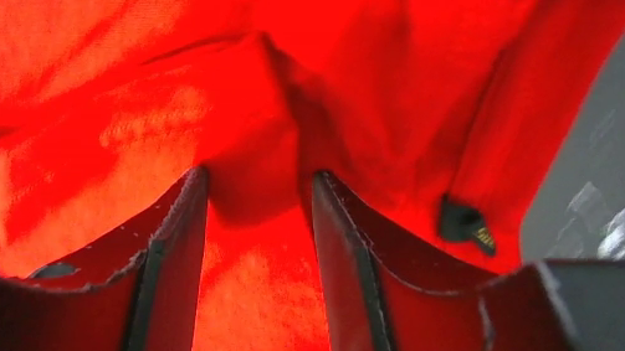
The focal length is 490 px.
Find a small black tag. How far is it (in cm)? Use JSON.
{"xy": [464, 225], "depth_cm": 13.6}
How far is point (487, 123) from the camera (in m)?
0.125
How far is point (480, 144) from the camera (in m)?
0.127
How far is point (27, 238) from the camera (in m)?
0.156
